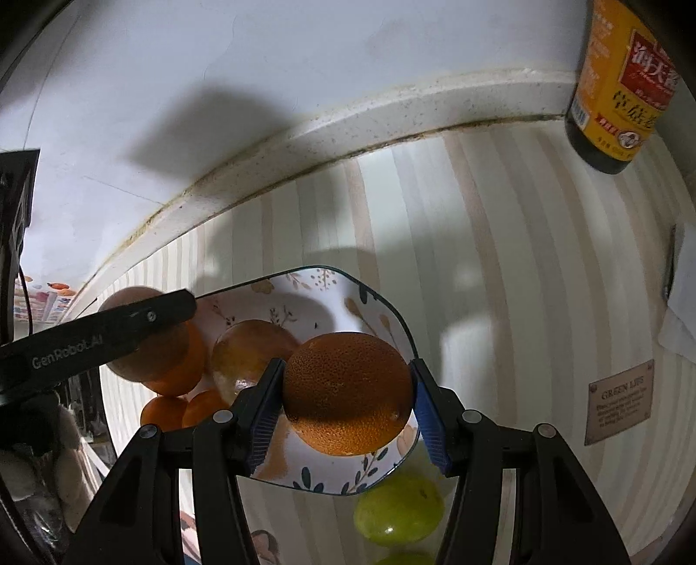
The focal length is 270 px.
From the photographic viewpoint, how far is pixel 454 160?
0.172 meters

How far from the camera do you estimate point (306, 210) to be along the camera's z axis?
0.710 ft

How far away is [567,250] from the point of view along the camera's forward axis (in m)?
0.136

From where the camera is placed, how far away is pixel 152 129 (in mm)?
135

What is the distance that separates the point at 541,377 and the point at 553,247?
87 mm

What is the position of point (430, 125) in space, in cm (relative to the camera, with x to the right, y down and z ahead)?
(6.7, -13.4, 17.5)

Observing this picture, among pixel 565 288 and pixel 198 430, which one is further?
pixel 565 288

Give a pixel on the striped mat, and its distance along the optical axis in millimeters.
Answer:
[479,261], 161 millimeters

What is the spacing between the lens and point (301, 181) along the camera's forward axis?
222 millimetres

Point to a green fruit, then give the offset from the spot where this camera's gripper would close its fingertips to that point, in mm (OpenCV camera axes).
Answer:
(398, 509), offset (30, 89, -9)

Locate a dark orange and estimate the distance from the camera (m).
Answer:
(348, 393), 0.085 m

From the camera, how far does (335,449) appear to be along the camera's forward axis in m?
0.090

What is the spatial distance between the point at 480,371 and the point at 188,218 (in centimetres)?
31.4

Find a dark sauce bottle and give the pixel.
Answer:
[618,87]

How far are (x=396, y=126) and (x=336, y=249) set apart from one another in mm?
110

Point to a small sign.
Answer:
(620, 400)

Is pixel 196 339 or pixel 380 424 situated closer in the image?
pixel 380 424

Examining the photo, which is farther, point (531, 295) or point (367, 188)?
point (367, 188)

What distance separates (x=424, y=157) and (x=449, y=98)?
0.054 m

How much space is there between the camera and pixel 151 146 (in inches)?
5.97

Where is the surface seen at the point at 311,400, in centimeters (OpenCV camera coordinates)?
(-1.2, 3.6, 8.7)

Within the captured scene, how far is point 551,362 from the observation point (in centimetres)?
13.5
